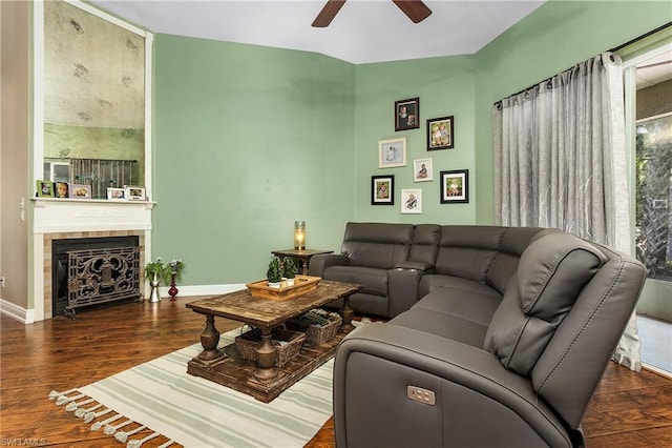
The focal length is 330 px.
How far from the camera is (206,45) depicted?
408cm

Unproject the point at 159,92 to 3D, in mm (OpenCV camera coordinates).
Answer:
(-2142, -1596, 3957)

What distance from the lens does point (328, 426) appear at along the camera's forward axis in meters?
1.57

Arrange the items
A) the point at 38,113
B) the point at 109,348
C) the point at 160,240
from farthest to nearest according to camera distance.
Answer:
the point at 160,240, the point at 38,113, the point at 109,348

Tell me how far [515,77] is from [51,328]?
505 cm

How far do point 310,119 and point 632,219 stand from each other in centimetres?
354

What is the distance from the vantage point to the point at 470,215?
4.02 m

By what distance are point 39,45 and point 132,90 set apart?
853 mm

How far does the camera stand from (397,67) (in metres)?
4.42

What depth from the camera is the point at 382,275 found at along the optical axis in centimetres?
319

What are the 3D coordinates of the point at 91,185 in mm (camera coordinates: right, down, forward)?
(-2663, -418, 3564)

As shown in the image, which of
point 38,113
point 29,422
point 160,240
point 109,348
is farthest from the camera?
point 160,240

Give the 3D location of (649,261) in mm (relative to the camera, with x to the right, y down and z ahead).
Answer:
(2521, 300, 2629)

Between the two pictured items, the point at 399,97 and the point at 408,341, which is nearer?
the point at 408,341

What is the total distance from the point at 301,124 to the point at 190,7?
5.67 feet

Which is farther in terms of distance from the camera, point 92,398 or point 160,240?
point 160,240

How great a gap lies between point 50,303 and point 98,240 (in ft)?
2.40

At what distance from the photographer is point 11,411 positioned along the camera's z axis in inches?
65.7

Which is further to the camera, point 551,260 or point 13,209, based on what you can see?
point 13,209

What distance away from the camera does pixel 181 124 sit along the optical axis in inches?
158

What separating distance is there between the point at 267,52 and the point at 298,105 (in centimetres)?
77

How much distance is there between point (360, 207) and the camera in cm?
467

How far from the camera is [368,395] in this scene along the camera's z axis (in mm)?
1099
